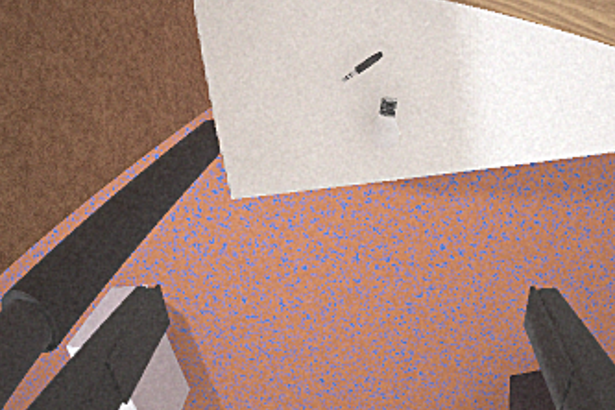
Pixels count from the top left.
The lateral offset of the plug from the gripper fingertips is 0.001m right.
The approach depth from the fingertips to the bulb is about 0.269m.
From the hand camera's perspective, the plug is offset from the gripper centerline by 0.025m up.
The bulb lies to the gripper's right.
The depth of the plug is 0.392m.
